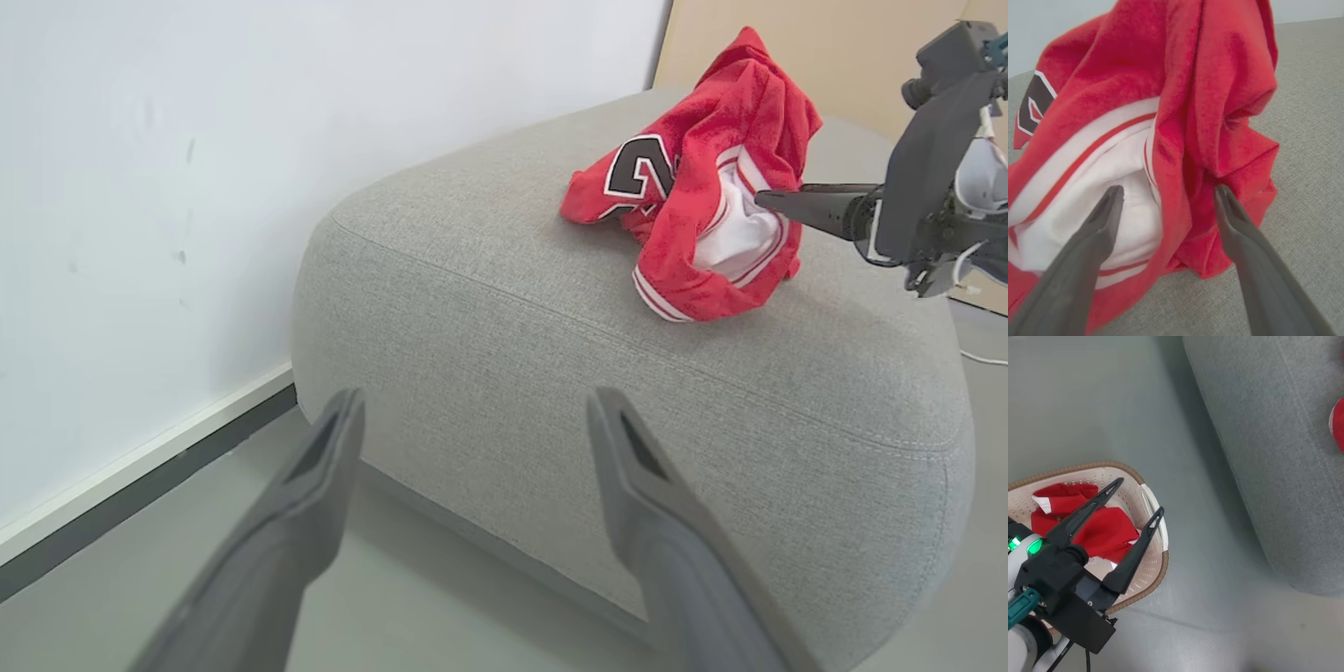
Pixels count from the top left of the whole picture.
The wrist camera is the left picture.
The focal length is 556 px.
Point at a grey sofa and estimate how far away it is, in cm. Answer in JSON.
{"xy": [772, 409], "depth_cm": 34.5}
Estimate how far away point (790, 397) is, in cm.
34.5
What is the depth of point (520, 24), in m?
0.797
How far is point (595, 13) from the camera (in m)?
0.981
